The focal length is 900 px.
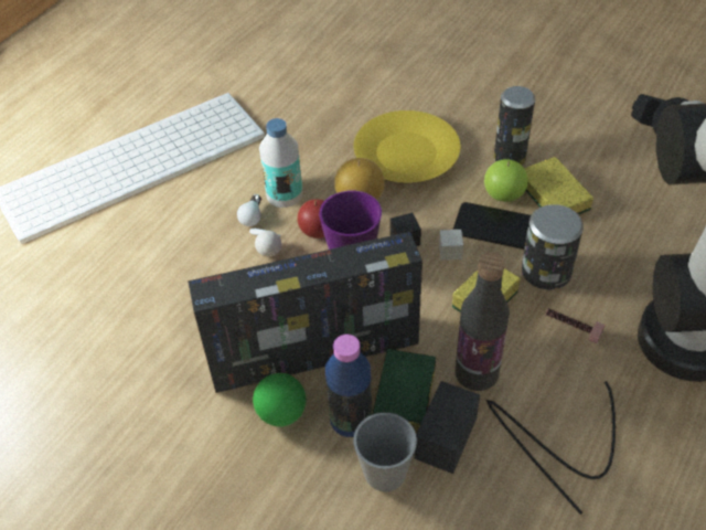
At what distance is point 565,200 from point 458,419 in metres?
0.45

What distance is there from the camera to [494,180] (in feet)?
4.55

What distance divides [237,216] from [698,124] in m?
0.68

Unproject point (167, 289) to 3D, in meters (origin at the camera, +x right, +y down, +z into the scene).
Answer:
(-0.275, 0.037, 1.329)

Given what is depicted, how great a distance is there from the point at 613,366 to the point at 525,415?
0.15m

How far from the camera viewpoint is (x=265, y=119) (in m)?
1.57

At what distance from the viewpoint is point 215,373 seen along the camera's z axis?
1176 millimetres

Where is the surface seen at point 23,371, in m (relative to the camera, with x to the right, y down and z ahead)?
(-0.456, 0.147, 1.242)

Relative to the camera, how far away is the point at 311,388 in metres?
1.21

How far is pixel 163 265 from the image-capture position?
136.0 centimetres

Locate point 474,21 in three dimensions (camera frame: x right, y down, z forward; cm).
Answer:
(23.6, -47.2, 174.0)

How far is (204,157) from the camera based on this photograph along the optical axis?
1.49 metres

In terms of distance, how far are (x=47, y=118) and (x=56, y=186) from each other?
19.8 centimetres

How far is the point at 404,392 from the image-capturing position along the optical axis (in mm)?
1171

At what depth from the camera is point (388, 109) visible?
5.177 ft

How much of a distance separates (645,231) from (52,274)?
0.91 m

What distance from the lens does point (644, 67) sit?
5.356 ft
